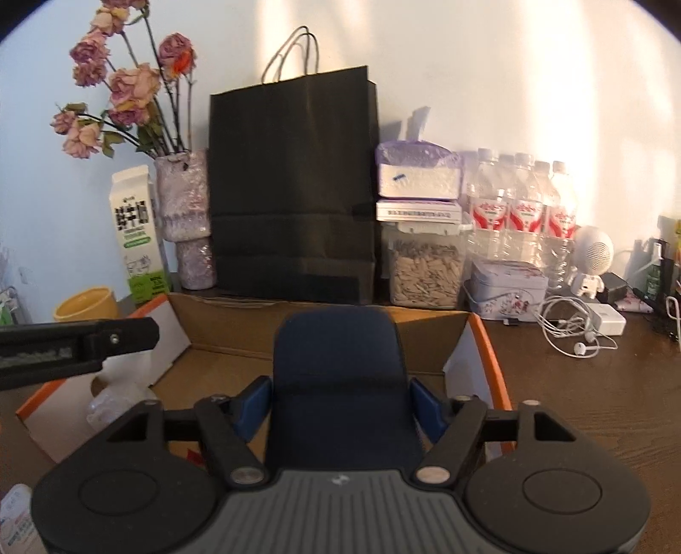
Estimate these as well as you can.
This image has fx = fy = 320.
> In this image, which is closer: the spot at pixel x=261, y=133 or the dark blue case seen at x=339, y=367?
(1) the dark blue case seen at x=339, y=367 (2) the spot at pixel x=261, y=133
1
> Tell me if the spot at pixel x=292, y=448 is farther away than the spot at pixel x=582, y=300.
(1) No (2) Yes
1
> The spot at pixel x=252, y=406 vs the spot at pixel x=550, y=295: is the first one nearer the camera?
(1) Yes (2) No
1
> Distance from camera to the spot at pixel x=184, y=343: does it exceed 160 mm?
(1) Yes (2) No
1
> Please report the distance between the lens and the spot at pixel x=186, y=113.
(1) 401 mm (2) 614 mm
1
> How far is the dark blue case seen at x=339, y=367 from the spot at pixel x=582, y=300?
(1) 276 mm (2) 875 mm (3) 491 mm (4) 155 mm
3
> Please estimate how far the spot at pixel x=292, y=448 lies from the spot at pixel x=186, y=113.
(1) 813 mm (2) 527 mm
2
